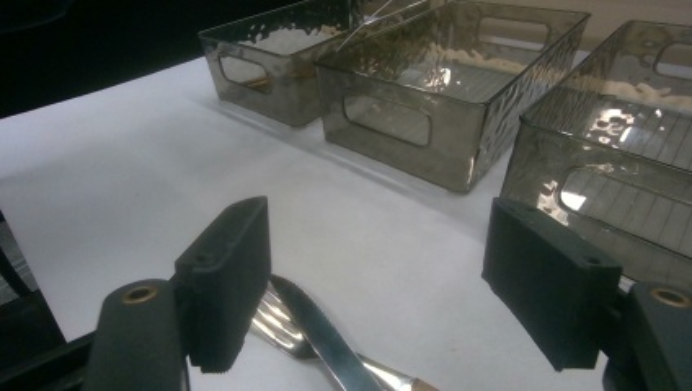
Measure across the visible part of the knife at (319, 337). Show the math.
True size ≈ 1.3 cm
Endpoints: (312, 343), (333, 327)
Size in the image = √((333 − 312)² + (343 − 327)²) = 26 px
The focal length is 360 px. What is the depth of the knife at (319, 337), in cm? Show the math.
Distance from the camera = focal length × true size / size in the image = 360 × 1.3 / 26 = 18.0 cm
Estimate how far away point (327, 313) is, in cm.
20.4
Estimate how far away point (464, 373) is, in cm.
17.4
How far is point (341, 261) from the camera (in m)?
0.232
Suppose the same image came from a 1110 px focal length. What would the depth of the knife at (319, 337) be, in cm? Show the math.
Distance from the camera = focal length × true size / size in the image = 1110 × 1.3 / 26 = 55.5 cm
